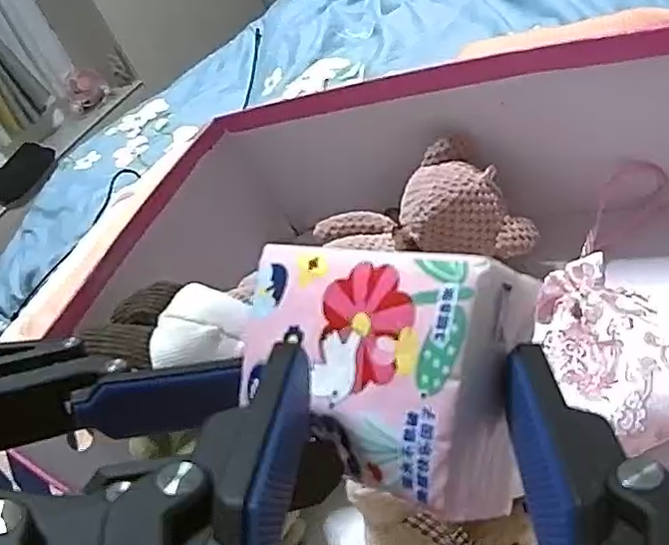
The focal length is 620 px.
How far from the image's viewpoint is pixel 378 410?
0.402 feet

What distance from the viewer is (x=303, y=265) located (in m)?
0.150

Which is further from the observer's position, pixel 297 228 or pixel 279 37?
pixel 279 37

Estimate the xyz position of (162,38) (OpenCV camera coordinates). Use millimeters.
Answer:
(-766, -986, 2444)

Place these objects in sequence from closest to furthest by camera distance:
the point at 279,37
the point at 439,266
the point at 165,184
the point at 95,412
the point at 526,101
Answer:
the point at 439,266
the point at 95,412
the point at 526,101
the point at 165,184
the point at 279,37

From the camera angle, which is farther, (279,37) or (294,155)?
(279,37)

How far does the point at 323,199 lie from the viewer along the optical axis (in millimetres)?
391

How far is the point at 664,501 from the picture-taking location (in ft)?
0.227

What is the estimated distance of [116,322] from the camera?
0.876 ft

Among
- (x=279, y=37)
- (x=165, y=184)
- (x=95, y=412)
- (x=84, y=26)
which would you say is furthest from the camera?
(x=84, y=26)

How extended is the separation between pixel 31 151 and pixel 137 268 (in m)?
2.169

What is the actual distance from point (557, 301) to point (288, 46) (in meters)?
0.983

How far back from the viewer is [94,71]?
2485 mm

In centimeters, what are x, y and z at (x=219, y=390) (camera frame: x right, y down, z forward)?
(-3.2, 3.3, 16.8)

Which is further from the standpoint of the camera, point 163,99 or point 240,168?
point 163,99

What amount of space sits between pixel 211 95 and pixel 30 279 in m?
0.517

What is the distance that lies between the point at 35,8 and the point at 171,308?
2717 millimetres

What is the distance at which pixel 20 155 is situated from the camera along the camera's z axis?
216.8 centimetres

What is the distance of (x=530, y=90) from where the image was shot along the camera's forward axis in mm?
265

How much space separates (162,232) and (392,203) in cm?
13.7

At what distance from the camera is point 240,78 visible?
3.902 ft

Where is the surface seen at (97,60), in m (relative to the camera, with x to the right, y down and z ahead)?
(-1.057, -0.891, 2.424)

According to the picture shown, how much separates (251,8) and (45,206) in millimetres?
2023
